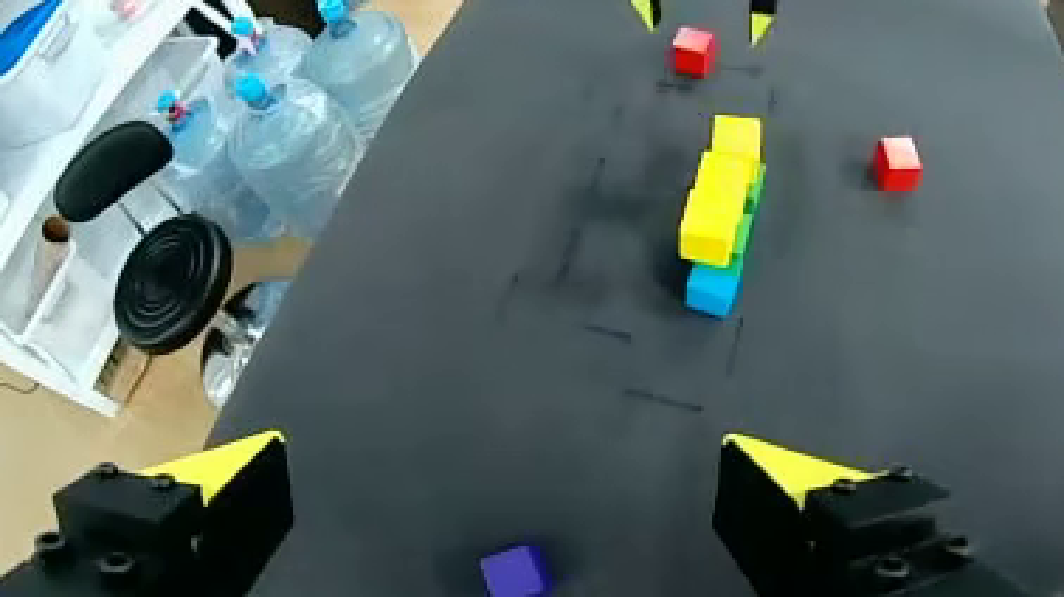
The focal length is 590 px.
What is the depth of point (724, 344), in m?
0.363
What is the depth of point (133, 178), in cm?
102.7
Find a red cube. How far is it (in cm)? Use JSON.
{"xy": [693, 46], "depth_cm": 47.5}
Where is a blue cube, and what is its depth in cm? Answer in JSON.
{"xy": [713, 285], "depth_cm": 35.5}
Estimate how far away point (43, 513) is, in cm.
120.2
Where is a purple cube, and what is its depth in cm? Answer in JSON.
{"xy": [513, 573], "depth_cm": 29.1}
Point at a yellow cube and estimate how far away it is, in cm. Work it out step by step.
Location: (707, 229)
Edges: (700, 264), (718, 193)
Size in pixels = sqrt((718 - 700)^2 + (264 - 193)^2) = 73 px
Actual size: about 4.2 cm
Depth = focal length * actual size / size in pixels = 590 * 4.2 / 73 = 33.9 cm
